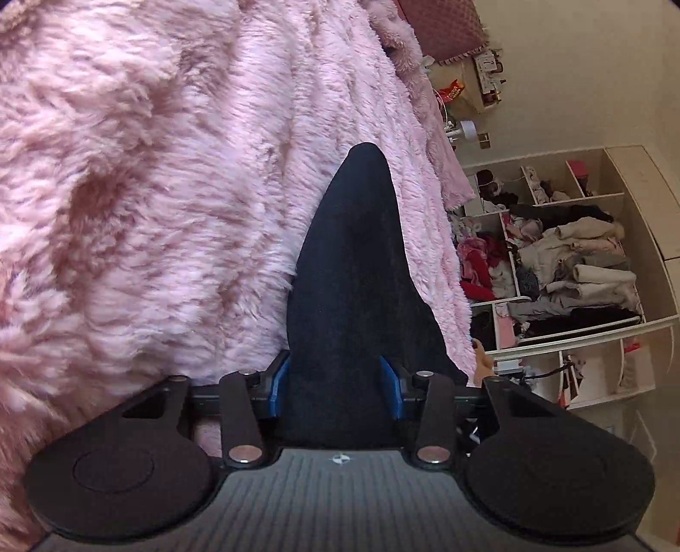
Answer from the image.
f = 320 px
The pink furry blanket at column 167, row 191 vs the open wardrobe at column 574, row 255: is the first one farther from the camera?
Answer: Nope.
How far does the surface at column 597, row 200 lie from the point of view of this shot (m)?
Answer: Close to 1.848 meters.
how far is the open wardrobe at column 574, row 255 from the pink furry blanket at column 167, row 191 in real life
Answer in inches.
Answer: That's roughly 92.5 inches.
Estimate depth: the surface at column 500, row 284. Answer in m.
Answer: Around 1.959 meters.
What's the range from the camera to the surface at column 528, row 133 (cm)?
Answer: That's 201.8 centimeters.
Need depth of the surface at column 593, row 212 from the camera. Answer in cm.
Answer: 182.3 centimeters or so.
